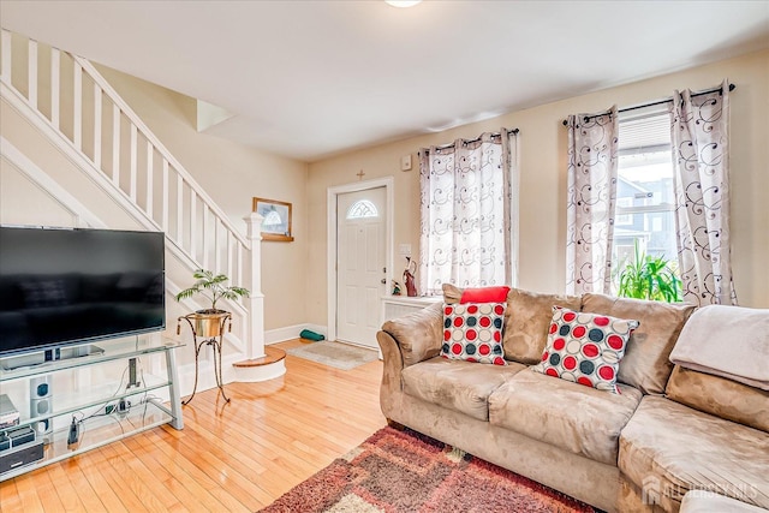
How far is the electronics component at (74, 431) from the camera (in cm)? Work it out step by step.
Opposite edges: (75, 416), (72, 450)
True size: about 19.9 cm
Apparent size = sqrt((75 - 72)^2 + (450 - 416)^2) = 34 px
Focal length: about 340 px
Depth = focal length * true size / apparent size = 340 * 19.9 / 34 = 199.0 cm
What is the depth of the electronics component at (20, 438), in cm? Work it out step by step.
Opposite edges: (1, 439), (35, 434)
True size: about 18.4 cm
Apparent size = sqrt((35 - 1)^2 + (439 - 434)^2) = 34 px
Depth = focal length * true size / apparent size = 340 * 18.4 / 34 = 184.0 cm
